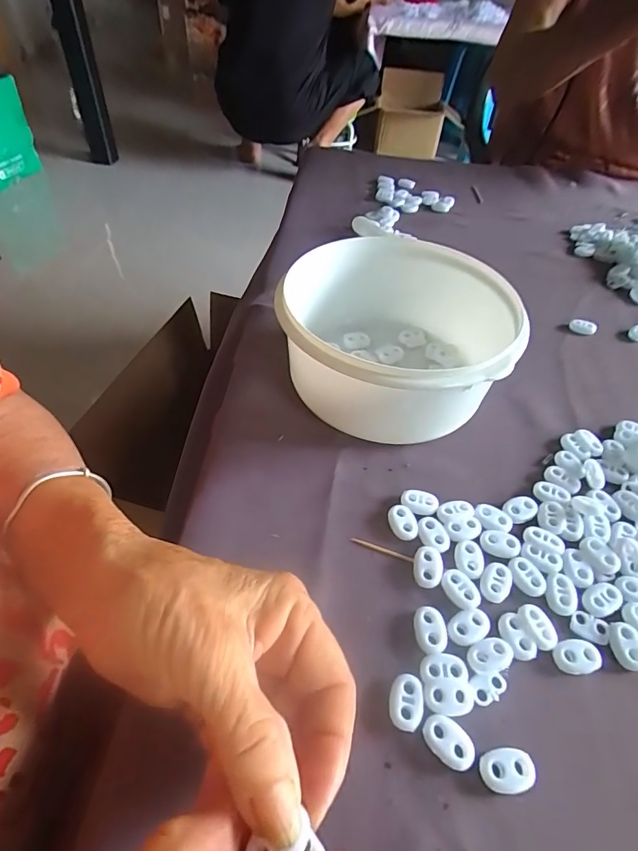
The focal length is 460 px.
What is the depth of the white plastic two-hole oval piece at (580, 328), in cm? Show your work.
Opposite edges: (567, 324), (596, 331)
Physical size: about 2.7 cm
Size in pixels = sqrt((596 - 567)^2 + (331 - 324)^2) = 30 px
Distance = focal length * physical size / size in pixels = 460 * 2.7 / 30 = 41.4 cm
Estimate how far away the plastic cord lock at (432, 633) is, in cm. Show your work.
Opposite edges: (430, 606), (430, 654)
Physical size: about 2.4 cm
Size in pixels = 654 - 606 = 48 px
Distance = focal length * physical size / size in pixels = 460 * 2.4 / 48 = 23.0 cm
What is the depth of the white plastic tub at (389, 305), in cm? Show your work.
Opposite edges: (278, 323), (530, 323)
Physical size: about 18.2 cm
Size in pixels = 530 - 278 = 252 px
Distance = focal length * physical size / size in pixels = 460 * 18.2 / 252 = 33.2 cm
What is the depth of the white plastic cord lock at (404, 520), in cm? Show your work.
Opposite edges: (402, 505), (402, 540)
Physical size: about 2.1 cm
Size in pixels = 540 - 505 = 35 px
Distance = focal length * physical size / size in pixels = 460 * 2.1 / 35 = 27.6 cm
